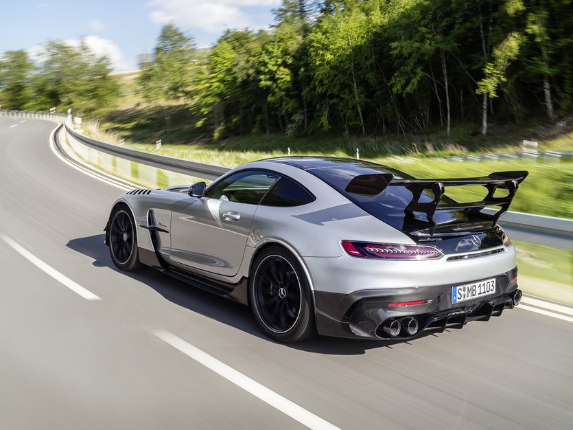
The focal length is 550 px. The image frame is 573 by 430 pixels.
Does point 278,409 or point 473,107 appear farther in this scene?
point 473,107

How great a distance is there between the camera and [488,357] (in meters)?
3.97

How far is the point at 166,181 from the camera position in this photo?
1319 centimetres

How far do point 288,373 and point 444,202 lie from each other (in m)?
1.91

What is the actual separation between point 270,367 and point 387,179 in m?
1.50

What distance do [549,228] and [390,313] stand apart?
95.5 inches

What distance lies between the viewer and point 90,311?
4910 mm

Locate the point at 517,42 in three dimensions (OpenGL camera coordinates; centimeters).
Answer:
(1405, 1045, -3350)

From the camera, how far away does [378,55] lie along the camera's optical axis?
46.9m

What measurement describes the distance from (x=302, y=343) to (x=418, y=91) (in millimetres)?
42065

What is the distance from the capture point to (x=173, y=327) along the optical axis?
4.54 metres

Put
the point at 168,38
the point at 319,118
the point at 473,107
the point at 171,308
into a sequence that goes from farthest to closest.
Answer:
the point at 168,38, the point at 319,118, the point at 473,107, the point at 171,308

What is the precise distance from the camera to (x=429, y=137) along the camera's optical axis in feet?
127

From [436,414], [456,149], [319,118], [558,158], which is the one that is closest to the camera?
[436,414]

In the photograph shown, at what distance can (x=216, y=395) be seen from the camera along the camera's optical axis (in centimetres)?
338

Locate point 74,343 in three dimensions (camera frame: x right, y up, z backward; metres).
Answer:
(-1.59, -0.97, -4.20)

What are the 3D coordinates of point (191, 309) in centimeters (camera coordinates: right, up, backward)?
(-86, -85, -499)

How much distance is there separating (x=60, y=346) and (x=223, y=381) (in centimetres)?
140

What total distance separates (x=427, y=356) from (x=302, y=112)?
51.5 meters

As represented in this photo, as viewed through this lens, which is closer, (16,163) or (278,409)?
(278,409)

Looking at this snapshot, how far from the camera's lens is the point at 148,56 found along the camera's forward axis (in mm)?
77557

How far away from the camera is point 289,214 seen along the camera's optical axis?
4250mm

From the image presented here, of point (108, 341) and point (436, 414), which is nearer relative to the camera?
point (436, 414)
